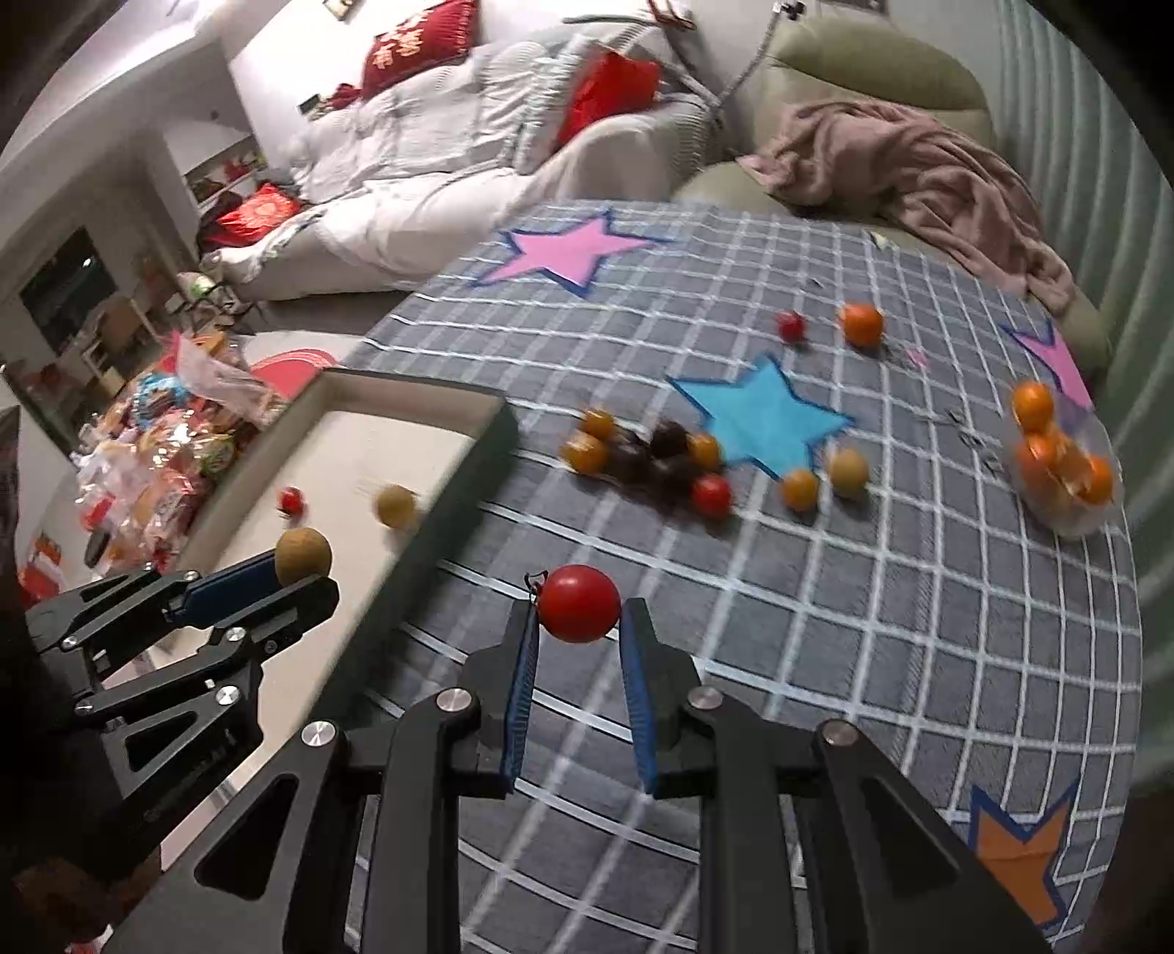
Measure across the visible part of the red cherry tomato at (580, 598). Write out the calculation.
Actual size ≈ 2.1 cm
Endpoints: (567, 641), (591, 567)
Apparent size = √((591 - 567)² + (641 - 567)²) = 78 px
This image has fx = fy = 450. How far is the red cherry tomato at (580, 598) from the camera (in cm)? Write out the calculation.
Distance from the camera = focal length × actual size / apparent size = 450 × 2.1 / 78 = 12.1 cm
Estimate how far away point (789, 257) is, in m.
0.385
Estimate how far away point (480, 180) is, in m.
1.016
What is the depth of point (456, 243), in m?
1.075
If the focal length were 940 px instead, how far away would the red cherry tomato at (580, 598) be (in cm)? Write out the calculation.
Distance from the camera = focal length × actual size / apparent size = 940 × 2.1 / 78 = 25.3 cm
